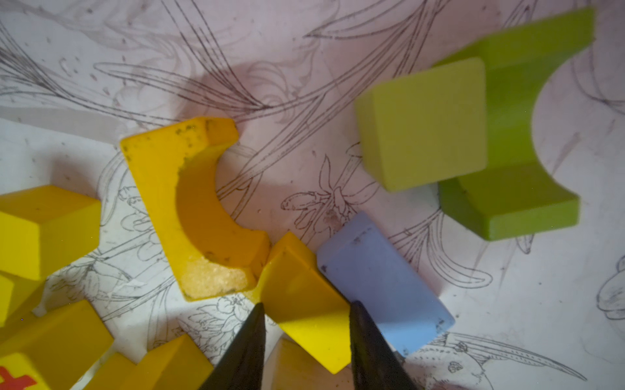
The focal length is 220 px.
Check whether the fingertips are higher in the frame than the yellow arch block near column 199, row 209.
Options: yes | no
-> no
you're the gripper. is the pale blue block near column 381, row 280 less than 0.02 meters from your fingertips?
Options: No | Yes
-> No
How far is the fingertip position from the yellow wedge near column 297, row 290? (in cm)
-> 1.2 centimeters.
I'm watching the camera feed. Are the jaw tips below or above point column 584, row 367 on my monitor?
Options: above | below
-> above
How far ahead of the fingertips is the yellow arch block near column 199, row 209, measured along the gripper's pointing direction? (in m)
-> 0.010 meters.
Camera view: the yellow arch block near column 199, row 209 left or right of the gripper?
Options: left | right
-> left
